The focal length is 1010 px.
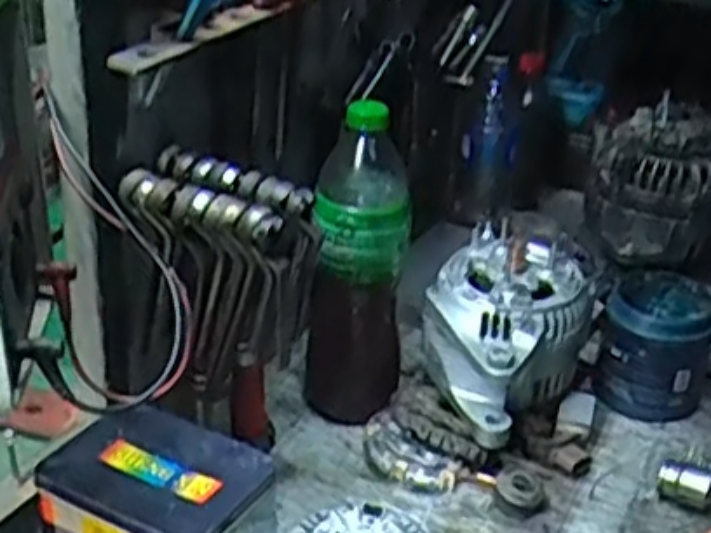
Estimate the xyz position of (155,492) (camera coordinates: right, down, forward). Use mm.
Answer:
(-120, 135, 604)

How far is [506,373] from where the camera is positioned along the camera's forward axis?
75.6cm

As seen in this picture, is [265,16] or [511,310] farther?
[511,310]

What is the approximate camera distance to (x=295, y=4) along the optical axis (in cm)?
73.4

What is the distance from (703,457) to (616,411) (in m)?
0.084

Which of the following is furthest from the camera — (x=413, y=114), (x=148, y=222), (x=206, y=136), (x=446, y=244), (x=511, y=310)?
(x=446, y=244)

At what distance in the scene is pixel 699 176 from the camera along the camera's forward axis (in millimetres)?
1023

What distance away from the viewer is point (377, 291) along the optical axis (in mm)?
821

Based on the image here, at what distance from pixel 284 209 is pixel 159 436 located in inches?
6.60

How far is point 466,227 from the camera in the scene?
3.796 ft

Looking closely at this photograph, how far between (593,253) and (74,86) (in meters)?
0.653

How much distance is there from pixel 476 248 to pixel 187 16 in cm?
35.8

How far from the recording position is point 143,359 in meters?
0.723

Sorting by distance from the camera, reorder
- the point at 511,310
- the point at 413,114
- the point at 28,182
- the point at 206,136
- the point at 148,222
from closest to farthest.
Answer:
the point at 28,182 < the point at 148,222 < the point at 206,136 < the point at 511,310 < the point at 413,114

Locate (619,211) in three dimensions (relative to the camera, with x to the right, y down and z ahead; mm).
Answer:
(276, -57, 1054)

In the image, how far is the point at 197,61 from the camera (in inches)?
26.90

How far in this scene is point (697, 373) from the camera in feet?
2.882

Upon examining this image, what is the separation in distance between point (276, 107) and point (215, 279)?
17.9 centimetres

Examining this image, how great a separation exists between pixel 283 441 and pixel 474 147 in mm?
421

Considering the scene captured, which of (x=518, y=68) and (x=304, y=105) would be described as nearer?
(x=304, y=105)

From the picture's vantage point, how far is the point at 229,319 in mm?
679

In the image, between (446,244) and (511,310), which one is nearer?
(511,310)

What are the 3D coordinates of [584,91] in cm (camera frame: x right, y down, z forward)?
(26.6, -20.3, 116.9)
